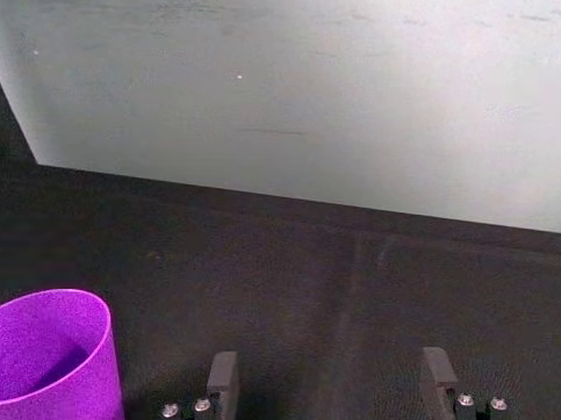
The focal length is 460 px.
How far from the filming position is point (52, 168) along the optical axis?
54.3cm

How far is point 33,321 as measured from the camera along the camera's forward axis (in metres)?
0.223

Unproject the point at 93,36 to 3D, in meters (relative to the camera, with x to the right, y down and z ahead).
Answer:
(-0.321, -0.299, 0.786)

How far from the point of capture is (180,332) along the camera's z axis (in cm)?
31.5

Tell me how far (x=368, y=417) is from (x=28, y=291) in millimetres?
269

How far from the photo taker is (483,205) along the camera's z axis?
0.706 metres

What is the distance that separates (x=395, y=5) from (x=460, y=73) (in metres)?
0.130

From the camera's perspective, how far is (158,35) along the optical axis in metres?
0.743

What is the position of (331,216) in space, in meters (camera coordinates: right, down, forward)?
(0.047, 0.006, 0.422)

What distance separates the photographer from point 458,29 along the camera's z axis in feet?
1.949

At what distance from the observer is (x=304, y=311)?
0.323 meters

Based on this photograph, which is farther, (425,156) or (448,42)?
(425,156)

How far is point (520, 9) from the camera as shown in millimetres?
557

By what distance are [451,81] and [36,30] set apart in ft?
2.355

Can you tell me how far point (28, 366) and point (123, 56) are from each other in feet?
2.190

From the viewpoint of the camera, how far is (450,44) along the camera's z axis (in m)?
0.606

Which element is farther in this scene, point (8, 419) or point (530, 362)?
point (530, 362)

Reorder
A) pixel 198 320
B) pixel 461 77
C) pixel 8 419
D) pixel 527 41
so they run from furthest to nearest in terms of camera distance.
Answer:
pixel 461 77, pixel 527 41, pixel 198 320, pixel 8 419

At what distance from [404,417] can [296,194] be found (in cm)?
57.2

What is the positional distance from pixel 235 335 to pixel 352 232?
0.144 m

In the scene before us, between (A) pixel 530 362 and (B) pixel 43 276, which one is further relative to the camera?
(B) pixel 43 276

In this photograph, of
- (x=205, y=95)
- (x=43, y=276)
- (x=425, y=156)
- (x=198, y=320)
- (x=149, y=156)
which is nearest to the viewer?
(x=198, y=320)

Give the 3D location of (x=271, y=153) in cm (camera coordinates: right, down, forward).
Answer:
(-1.5, -9.6, 78.2)
